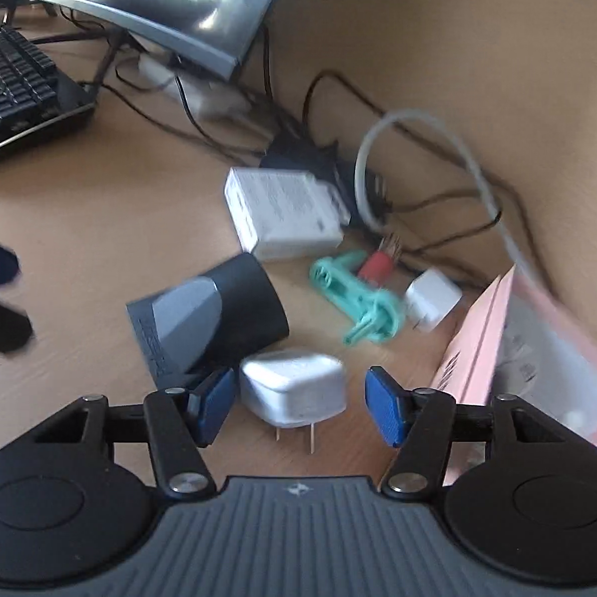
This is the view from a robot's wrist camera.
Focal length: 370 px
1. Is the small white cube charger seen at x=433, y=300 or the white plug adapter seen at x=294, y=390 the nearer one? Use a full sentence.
Comparing the small white cube charger seen at x=433, y=300 with the white plug adapter seen at x=294, y=390, the nearer to the camera is the white plug adapter.
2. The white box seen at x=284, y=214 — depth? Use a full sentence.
The range from the camera to the white box seen at x=284, y=214 is 25 centimeters.
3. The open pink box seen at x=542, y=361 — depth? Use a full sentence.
From the lens, the open pink box seen at x=542, y=361 is about 24 centimeters away.
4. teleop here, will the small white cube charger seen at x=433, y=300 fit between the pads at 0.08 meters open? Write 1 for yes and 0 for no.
1
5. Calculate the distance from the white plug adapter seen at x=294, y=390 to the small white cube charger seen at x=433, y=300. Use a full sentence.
The estimated distance from the small white cube charger seen at x=433, y=300 to the white plug adapter seen at x=294, y=390 is 15 centimeters.
